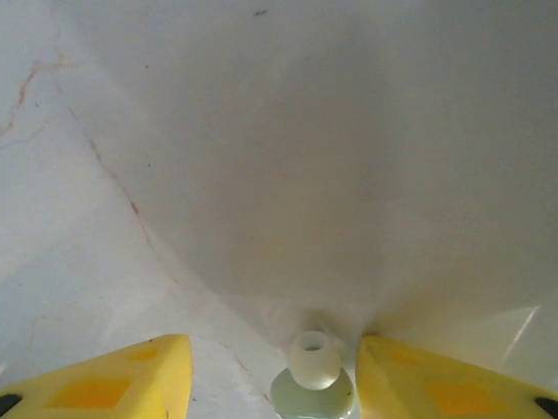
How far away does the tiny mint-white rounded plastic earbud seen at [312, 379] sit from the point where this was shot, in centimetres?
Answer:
8.7 cm.
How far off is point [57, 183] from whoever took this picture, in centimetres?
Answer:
9.8 cm.
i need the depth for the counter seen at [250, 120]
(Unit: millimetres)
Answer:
67 mm.
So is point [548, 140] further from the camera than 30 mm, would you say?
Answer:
Yes.
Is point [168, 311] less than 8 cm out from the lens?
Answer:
No.
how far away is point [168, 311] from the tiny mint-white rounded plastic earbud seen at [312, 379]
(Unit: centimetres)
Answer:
4.8 cm.
